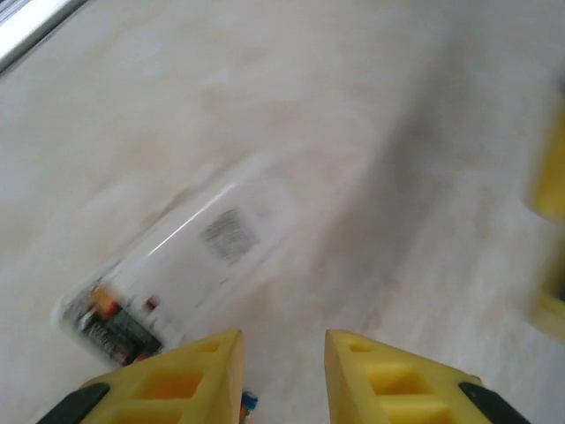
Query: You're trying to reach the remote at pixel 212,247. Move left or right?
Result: left
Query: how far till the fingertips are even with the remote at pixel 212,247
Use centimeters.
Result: 8.1
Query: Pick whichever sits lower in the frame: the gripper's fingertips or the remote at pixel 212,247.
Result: the gripper's fingertips
